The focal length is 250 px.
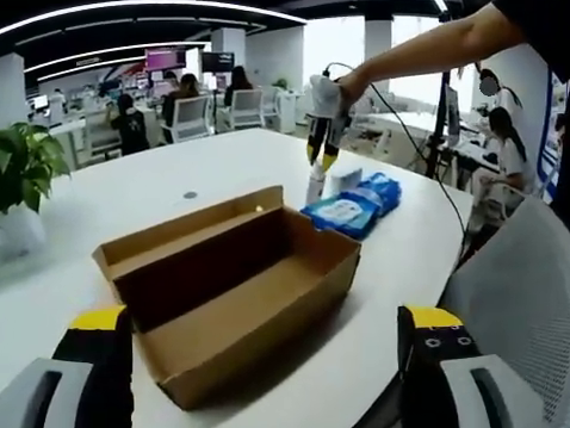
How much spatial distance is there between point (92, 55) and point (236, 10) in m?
3.74

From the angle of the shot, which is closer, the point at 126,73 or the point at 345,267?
the point at 345,267

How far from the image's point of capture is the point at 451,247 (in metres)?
0.47

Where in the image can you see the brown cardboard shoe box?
(234, 285)

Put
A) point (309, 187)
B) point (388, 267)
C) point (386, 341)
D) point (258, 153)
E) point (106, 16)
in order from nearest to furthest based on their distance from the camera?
1. point (386, 341)
2. point (388, 267)
3. point (309, 187)
4. point (258, 153)
5. point (106, 16)

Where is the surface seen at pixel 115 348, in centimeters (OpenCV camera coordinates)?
(-5.9, 5.0, 6.5)

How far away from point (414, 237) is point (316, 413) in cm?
41.3

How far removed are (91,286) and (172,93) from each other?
2554mm

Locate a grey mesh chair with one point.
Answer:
(527,309)

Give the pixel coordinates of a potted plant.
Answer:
(1, 171)

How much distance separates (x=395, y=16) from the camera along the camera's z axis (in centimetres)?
356.4

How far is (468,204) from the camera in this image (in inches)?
25.41

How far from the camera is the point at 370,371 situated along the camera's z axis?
25.4 cm

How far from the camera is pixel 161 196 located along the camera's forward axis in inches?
24.55

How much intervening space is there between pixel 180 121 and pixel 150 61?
115.8cm

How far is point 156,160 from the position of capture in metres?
0.89

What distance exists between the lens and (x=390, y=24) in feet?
12.12

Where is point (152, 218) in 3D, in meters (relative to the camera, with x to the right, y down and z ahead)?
(-0.305, 0.014, 0.524)

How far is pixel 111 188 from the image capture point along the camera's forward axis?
2.142 feet

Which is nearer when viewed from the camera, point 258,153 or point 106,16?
point 258,153

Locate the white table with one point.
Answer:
[55, 309]
